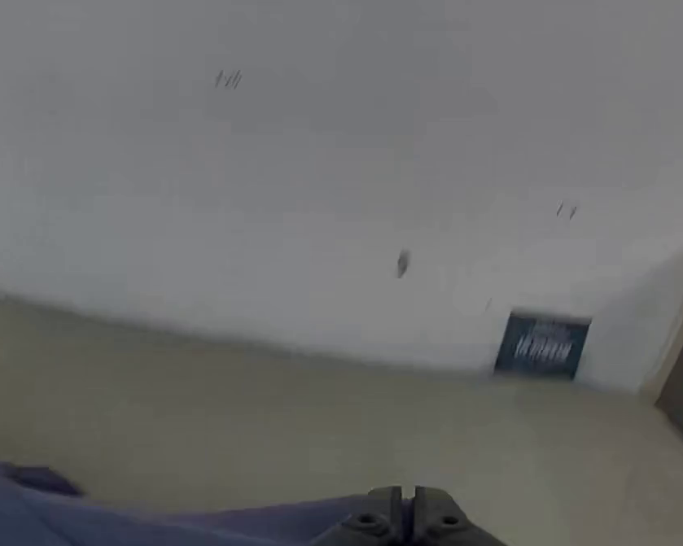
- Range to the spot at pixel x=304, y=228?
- 80.2 centimeters
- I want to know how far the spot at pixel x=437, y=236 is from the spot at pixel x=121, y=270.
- 61.1 centimeters
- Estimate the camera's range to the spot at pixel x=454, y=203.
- 76.1 centimeters
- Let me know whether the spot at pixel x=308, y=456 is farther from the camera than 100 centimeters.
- no
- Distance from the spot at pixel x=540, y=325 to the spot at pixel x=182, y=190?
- 71.4 centimeters
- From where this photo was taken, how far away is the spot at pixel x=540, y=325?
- 84.0 centimeters
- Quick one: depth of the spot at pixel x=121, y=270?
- 86.5 centimeters
